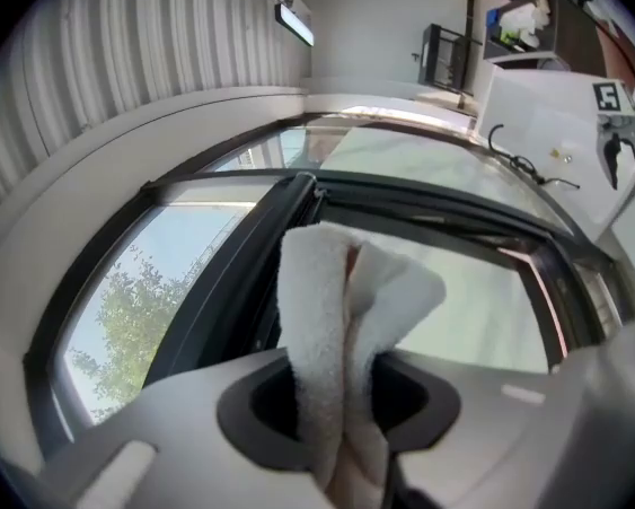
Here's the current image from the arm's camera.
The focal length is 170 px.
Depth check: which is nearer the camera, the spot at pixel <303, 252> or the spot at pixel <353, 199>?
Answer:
the spot at pixel <303, 252>
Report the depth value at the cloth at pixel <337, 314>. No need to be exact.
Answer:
~8 centimetres
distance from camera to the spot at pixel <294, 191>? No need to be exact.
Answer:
~32 centimetres
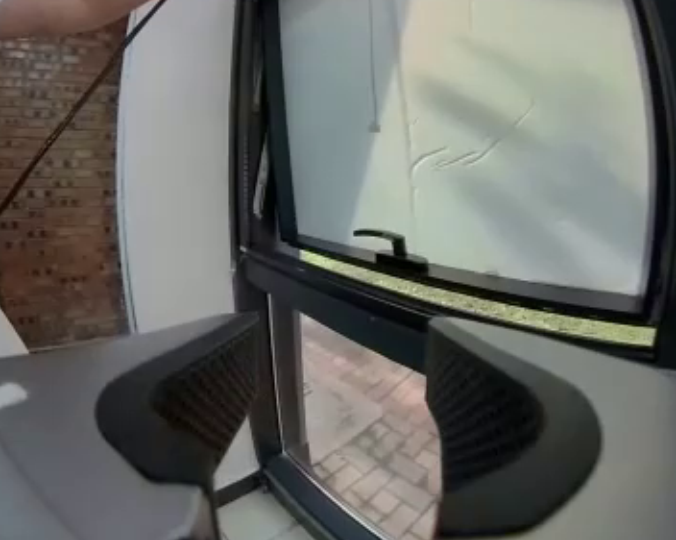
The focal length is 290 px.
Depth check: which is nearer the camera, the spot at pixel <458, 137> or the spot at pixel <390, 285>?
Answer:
the spot at pixel <458, 137>
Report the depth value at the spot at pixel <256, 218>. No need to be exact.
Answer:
~70 centimetres
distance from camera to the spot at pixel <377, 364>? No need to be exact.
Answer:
~179 centimetres
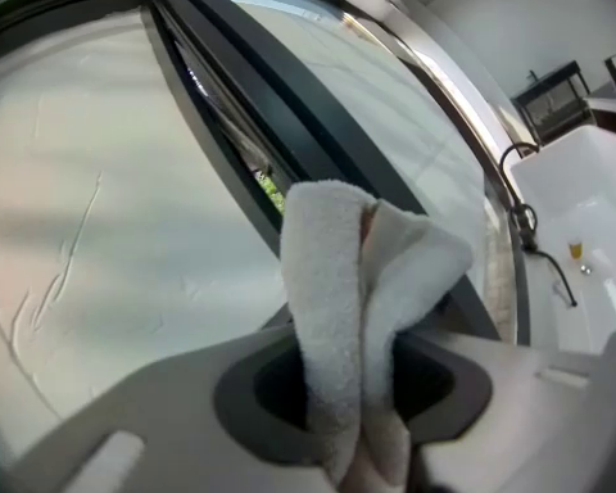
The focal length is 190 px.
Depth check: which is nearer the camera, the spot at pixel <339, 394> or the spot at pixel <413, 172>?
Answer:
the spot at pixel <339, 394>
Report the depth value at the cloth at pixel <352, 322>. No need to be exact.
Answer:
~8 centimetres
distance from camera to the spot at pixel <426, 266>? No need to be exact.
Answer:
~8 centimetres
